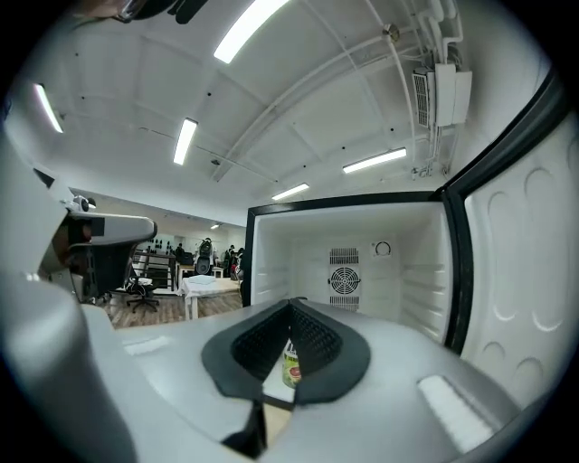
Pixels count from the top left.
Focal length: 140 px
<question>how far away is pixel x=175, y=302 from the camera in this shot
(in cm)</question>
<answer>About 231.7 cm.</answer>
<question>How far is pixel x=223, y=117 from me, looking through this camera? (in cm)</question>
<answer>Approximately 203.4 cm.</answer>
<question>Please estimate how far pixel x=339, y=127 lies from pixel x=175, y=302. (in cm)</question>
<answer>Approximately 507.7 cm.</answer>
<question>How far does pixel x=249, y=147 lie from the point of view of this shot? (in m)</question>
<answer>I'd say 2.679 m.</answer>
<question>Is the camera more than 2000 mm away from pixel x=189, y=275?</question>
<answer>Yep</answer>
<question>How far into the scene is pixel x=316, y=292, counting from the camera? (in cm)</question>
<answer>That's 40.6 cm.</answer>
